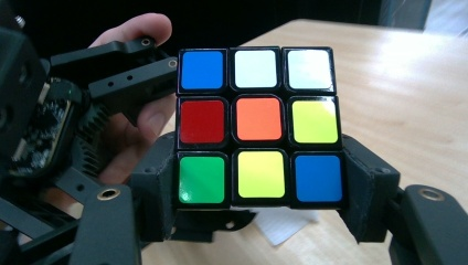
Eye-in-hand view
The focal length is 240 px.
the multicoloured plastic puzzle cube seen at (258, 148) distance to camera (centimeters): 8
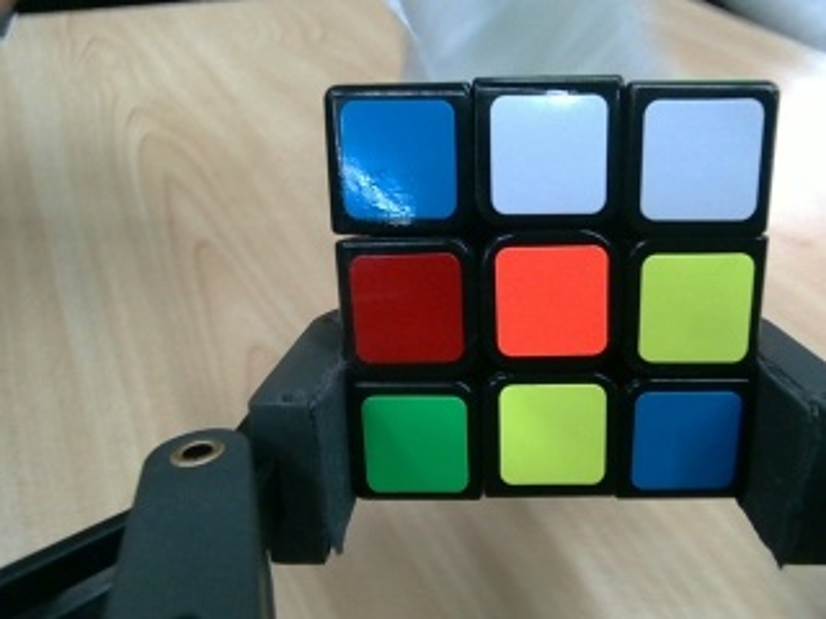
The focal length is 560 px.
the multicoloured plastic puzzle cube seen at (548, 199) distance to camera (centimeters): 7
